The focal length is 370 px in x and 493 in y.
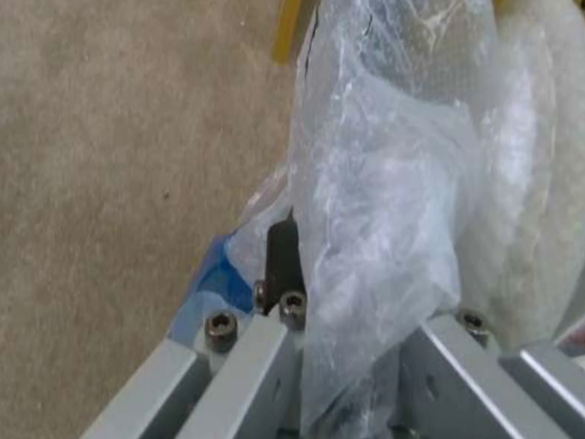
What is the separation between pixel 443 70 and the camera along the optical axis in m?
0.115

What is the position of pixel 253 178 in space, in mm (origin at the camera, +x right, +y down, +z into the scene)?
(-52, -40, 485)

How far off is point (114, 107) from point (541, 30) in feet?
1.554

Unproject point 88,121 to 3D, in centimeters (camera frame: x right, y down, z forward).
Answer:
(-25.6, -9.2, 45.5)

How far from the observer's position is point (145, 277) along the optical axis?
1.291ft

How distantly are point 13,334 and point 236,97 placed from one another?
346 mm

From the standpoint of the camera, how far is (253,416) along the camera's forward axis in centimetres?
7.0

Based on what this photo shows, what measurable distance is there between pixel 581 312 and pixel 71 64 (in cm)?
56.3

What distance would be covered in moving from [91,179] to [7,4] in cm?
26.0

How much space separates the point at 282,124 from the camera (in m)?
0.542

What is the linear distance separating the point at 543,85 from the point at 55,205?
0.442 meters

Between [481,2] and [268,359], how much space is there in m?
0.103

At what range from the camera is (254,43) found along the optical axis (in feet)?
1.972

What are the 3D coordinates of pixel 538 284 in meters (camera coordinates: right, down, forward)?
(0.079, 0.016, 0.119)

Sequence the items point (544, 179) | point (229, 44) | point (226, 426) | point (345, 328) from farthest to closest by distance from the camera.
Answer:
point (229, 44) → point (544, 179) → point (345, 328) → point (226, 426)

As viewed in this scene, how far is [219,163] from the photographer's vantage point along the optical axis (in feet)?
1.580

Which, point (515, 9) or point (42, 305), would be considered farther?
point (42, 305)

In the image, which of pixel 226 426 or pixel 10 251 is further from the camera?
pixel 10 251

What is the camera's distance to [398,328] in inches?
3.52

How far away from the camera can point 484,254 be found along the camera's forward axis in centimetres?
12.6

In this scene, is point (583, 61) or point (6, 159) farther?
point (6, 159)

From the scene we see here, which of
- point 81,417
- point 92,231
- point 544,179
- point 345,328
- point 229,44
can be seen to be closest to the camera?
point 345,328

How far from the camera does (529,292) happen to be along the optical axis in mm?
120
